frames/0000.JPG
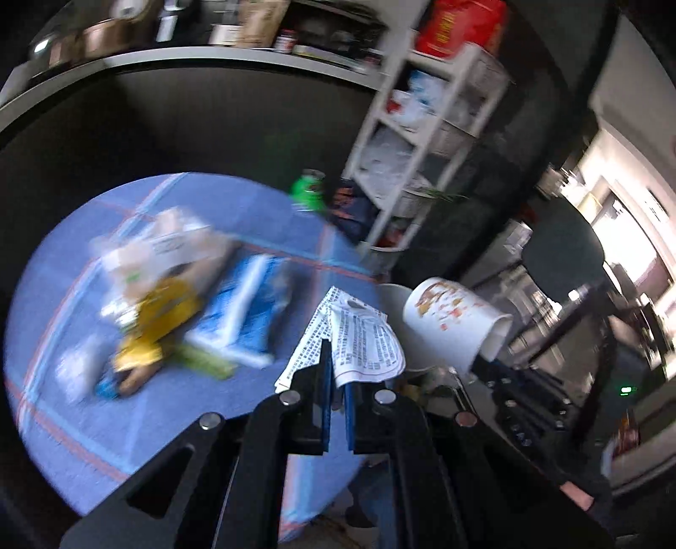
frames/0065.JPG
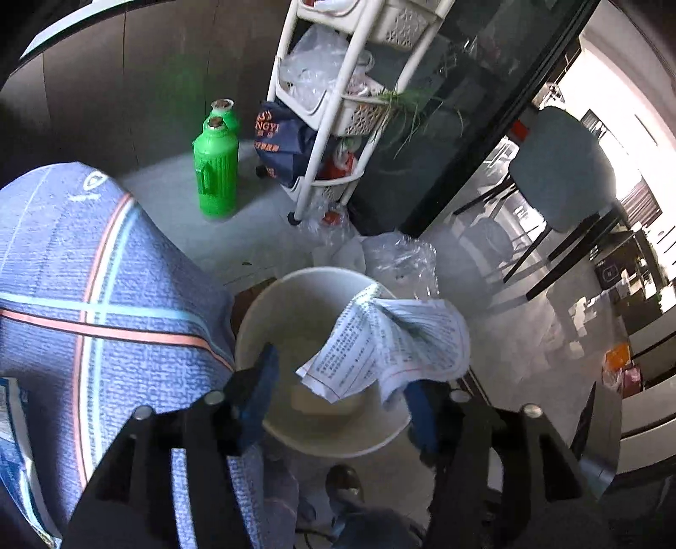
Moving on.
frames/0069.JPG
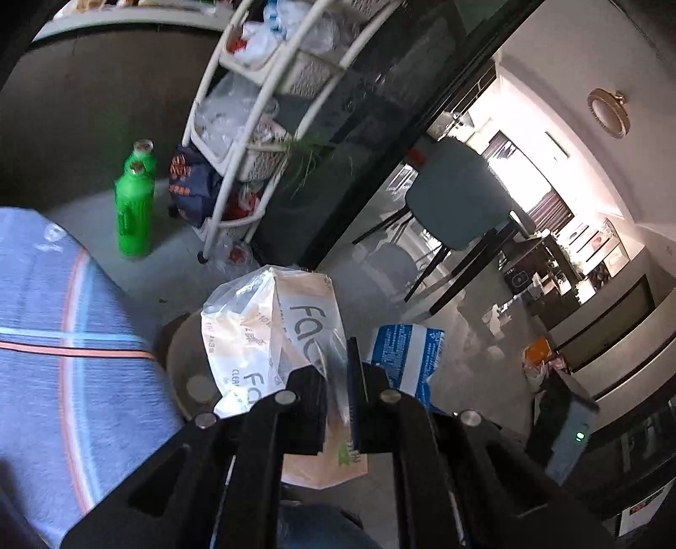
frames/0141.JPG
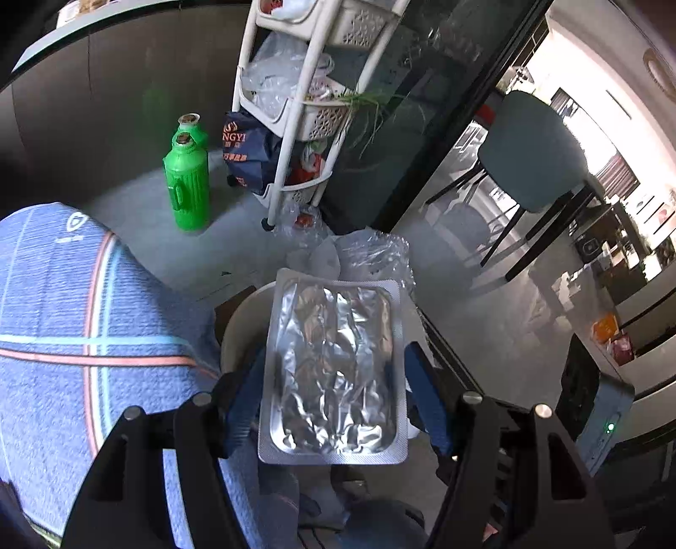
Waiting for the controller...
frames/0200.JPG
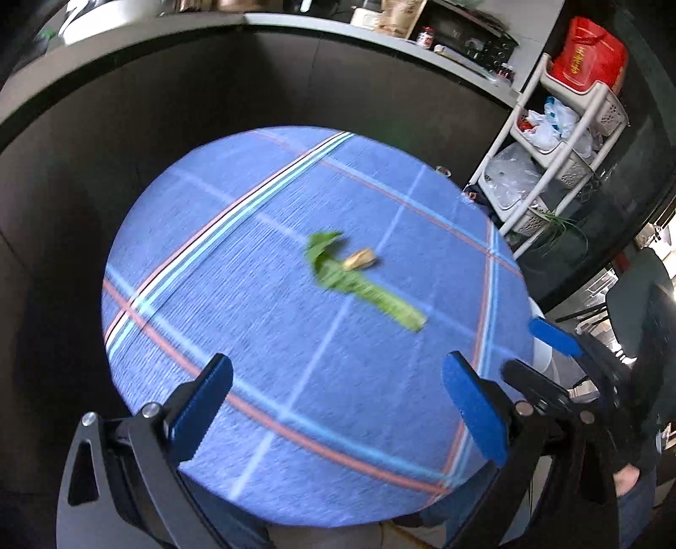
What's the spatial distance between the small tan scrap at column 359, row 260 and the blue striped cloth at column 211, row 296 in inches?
5.8 in
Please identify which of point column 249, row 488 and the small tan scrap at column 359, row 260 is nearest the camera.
Point column 249, row 488
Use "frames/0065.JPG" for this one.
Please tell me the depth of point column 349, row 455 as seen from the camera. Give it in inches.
7.6 in
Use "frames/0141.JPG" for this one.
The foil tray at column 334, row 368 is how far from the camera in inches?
4.5 in
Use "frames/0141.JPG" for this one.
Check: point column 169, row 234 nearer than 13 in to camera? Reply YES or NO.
NO
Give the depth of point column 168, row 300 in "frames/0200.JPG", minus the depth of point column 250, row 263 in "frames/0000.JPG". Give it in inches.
-3.3 in
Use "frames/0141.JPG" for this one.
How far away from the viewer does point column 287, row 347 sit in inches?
4.5 in
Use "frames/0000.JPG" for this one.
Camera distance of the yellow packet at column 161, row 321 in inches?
8.4 in
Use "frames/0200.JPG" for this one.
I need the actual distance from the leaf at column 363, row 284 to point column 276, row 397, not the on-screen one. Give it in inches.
5.3 in
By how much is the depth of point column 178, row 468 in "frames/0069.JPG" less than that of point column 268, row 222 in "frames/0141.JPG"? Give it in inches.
32.4 in
